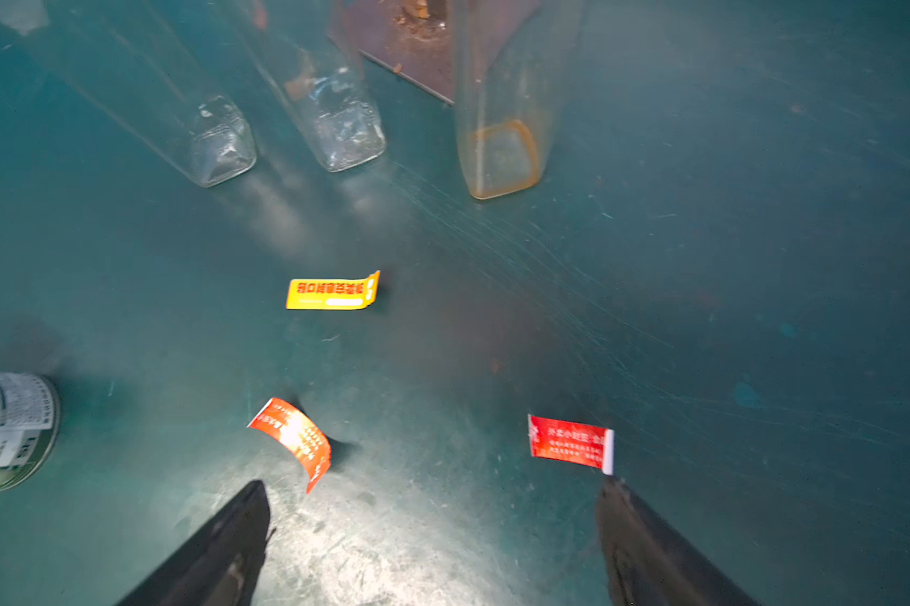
How much approach distance remains between the fingertips and the orange label near [280, 419]?
Answer: Approximately 11.5 centimetres
How far left/right must the TCP travel to sit in line with the orange label near [280, 419]?
Answer: Left 9.5 centimetres
